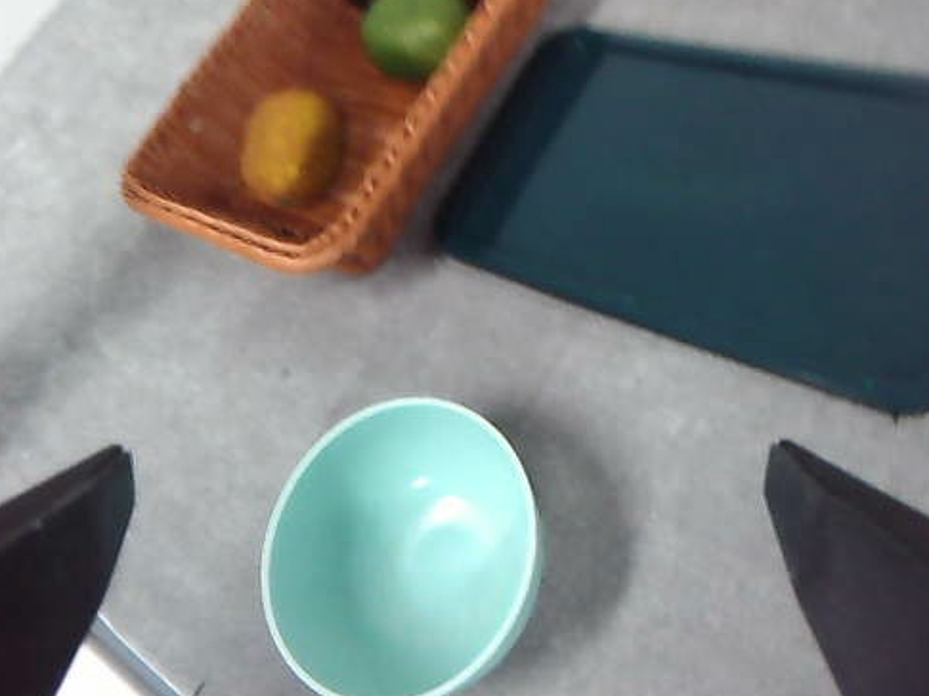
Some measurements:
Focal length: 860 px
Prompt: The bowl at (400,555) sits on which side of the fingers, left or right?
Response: Left

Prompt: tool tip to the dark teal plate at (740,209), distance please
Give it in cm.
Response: Approx. 32.5 cm

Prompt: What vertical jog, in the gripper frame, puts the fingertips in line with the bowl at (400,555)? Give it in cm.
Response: Down: 19.4 cm

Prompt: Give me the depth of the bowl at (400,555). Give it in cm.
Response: Approx. 39.3 cm

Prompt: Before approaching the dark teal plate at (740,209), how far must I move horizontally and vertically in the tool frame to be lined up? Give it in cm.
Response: Right: 13.9 cm, down: 5.3 cm

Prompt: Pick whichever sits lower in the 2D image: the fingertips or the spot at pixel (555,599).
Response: The spot at pixel (555,599)

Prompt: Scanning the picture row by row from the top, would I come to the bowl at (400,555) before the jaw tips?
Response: No

